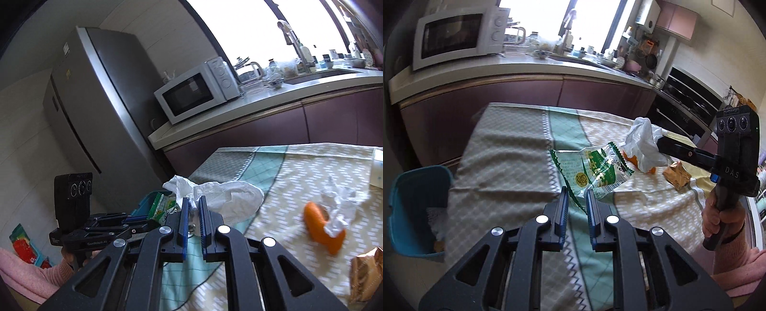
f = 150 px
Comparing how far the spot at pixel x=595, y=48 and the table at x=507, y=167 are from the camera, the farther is the spot at pixel x=595, y=48.
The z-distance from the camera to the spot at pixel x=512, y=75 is 469 millimeters.
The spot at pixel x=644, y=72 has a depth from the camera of 1779 millimeters.
